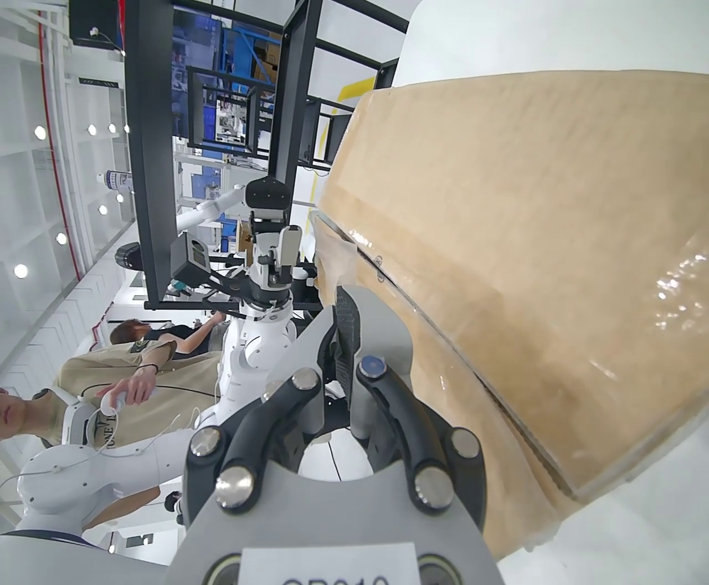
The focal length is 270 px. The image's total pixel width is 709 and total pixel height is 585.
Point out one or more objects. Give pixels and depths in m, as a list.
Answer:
- box (526, 237): 0.116 m

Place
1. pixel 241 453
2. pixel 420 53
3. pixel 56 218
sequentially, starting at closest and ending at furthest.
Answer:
pixel 241 453 < pixel 420 53 < pixel 56 218

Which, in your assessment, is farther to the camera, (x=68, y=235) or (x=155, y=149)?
(x=68, y=235)

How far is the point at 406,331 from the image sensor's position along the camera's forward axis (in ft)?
0.315

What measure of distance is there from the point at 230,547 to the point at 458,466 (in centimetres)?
5.1

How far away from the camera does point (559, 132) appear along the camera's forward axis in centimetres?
10.5

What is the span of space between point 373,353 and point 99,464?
1.854 ft

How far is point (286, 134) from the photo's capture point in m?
0.643

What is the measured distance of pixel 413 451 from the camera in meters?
0.062

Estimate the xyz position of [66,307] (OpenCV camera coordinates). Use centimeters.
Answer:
(-369.2, 25.4, 335.0)

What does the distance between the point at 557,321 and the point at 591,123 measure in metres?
0.078

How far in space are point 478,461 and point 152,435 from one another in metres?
0.819

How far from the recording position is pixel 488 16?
309 millimetres

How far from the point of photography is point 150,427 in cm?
63.7

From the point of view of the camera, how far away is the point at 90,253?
391.2 centimetres

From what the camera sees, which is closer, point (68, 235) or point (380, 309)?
point (380, 309)

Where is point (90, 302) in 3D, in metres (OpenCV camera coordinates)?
(-3.606, 0.211, 3.631)

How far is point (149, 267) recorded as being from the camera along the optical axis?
24.83 inches
